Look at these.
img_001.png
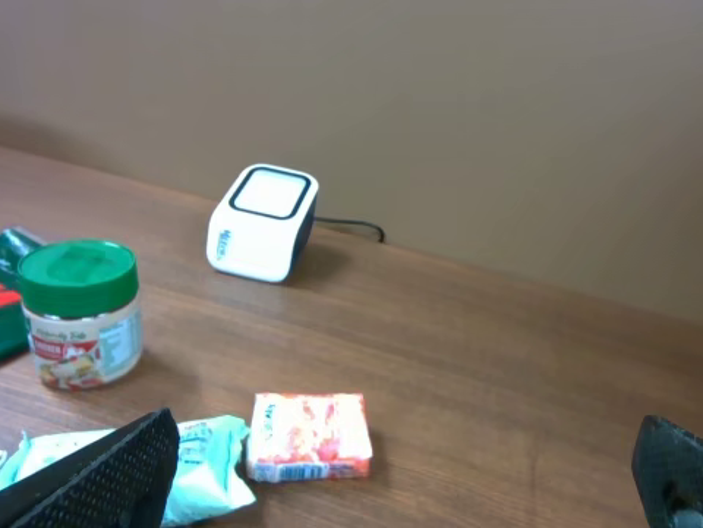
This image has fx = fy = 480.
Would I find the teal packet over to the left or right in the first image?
left
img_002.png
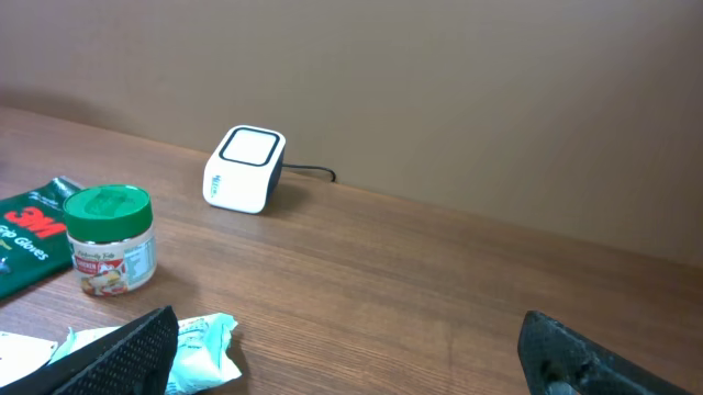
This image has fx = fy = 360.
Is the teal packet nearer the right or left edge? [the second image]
left
